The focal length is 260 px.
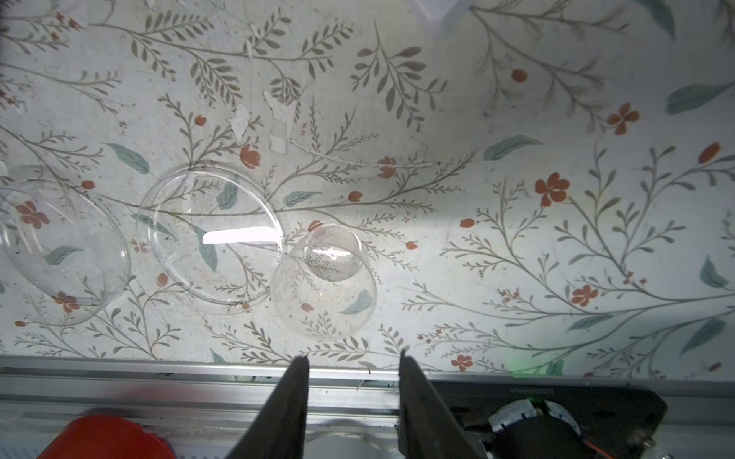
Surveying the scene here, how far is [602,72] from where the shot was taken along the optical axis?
0.435 feet

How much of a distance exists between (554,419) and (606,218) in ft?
0.45

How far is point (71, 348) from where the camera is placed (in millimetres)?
206

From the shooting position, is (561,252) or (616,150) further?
(561,252)

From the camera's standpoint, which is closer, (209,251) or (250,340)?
(209,251)

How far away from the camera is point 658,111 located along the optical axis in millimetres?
137

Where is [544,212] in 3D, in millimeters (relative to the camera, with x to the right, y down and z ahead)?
(116, -6, 157)

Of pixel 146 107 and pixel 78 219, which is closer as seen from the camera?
pixel 146 107

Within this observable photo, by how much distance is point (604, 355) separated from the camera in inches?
7.40

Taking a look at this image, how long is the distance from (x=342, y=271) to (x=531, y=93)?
0.477 feet

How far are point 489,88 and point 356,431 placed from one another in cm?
25.8

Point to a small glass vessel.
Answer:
[324,286]

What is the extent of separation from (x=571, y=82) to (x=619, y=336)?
6.65 inches

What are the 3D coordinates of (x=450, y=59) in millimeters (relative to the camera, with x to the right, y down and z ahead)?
(50, -80, 133)

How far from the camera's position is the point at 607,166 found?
0.15 meters

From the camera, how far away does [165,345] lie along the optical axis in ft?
0.66

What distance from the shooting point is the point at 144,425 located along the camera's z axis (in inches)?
8.99

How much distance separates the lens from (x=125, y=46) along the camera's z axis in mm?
137
